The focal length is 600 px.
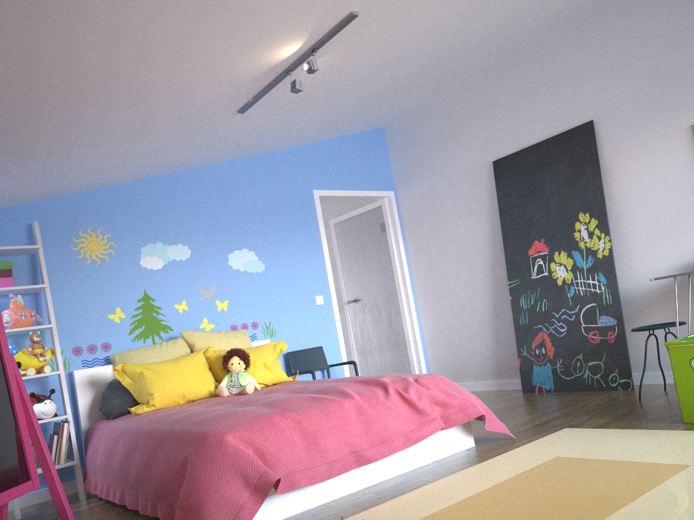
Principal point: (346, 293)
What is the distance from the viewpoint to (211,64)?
2878mm

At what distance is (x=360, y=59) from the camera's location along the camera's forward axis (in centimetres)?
367

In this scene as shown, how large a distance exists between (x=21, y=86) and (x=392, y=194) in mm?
4269

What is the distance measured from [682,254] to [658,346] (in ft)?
2.30

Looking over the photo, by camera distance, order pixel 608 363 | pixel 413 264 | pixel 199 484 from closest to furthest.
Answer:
pixel 199 484, pixel 608 363, pixel 413 264

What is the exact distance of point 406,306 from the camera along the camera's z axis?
20.4 ft

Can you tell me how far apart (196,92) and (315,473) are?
2049mm

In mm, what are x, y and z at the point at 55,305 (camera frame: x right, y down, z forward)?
(-2015, 88, 4153)

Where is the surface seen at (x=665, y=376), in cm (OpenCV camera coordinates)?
(228, 60, 430)

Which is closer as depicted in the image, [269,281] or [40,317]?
[40,317]

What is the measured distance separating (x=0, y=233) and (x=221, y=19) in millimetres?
2504

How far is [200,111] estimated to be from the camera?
11.6 ft

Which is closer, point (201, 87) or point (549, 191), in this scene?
point (201, 87)

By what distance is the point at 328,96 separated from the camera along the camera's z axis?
426 cm

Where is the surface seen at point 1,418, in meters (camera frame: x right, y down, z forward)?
(-1.29, 0.47, 2.25)

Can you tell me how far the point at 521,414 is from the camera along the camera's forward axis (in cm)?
406

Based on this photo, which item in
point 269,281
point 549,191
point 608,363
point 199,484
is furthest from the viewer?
point 269,281

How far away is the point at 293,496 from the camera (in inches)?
103

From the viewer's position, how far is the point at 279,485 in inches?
98.2

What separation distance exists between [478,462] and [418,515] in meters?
0.77

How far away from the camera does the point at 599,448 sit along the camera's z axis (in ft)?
9.24

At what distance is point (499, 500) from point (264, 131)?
3.28 m

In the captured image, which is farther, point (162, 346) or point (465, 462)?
point (162, 346)
